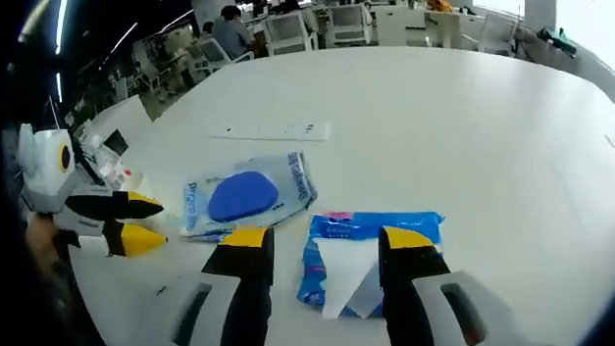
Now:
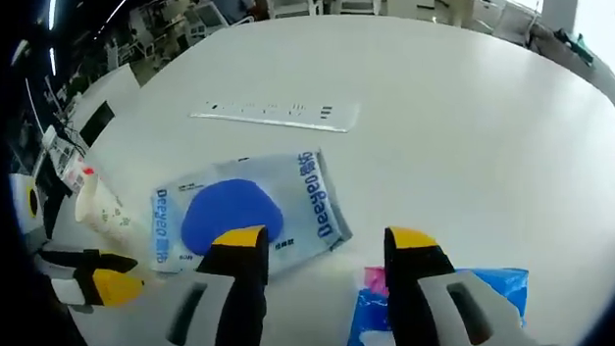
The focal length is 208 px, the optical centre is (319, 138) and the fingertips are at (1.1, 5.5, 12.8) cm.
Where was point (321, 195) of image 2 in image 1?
[300, 175]
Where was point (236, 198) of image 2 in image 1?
[248, 183]
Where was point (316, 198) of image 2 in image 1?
[297, 177]
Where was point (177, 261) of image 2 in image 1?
[203, 226]
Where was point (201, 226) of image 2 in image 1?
[222, 203]
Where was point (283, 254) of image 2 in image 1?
[277, 212]
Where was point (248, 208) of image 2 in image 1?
[255, 189]
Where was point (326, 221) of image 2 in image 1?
[303, 189]
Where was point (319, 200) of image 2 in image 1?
[299, 178]
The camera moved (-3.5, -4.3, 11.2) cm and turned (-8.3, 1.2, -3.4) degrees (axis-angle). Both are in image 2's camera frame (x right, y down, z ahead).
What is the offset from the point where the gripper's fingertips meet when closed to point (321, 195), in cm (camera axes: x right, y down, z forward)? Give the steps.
Same point in image 1: (300, 175)
Lens distortion: small
With the camera's turn undone = (300, 175) rotated by (8.3, -1.2, 3.4) degrees = (295, 143)
Shift in y = 143 − 195 = -52 px
Pixels from centre = 143 − 138 = 5 px
Depth = (focal length × move down − pixels from centre × move ahead) / shift = (208 × (-4.3) − 5 × 11.2) / (-52) = (-894.4 − 56) / (-52) = -950.4 / (-52) = 18.3 cm
Right of the camera ≈ 0.2 cm
Down from the camera ≈ 5.2 cm
Offset = (right, down, depth) − fingertips = (0.2, 5.2, 18.3) − (1.1, 5.5, 12.8) = (-0.9, -0.3, 5.5) cm
Would closing now pinch that exact spot? no
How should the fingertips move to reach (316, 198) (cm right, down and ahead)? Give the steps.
Same point in image 1: (297, 177)
Lens distortion: small
With the camera's turn undone = (297, 177) rotated by (8.3, -1.2, 3.4) degrees = (292, 145)
Shift in y = 145 − 198 = -53 px
Pixels from centre = 145 − 138 = 7 px
Depth = (focal length × move down − pixels from centre × move ahead) / shift = (208 × (-4.3) − 7 × 11.2) / (-53) = (-894.4 − 78.4) / (-53) = -972.8 / (-53) = 18.4 cm
Right of the camera ≈ -0.3 cm
Down from the camera ≈ 5.5 cm
Offset = (right, down, depth) − fingertips = (-0.3, 5.5, 18.4) − (1.1, 5.5, 12.8) = (-1.4, 0.0, 5.6) cm
Would closing now pinch that exact spot? no
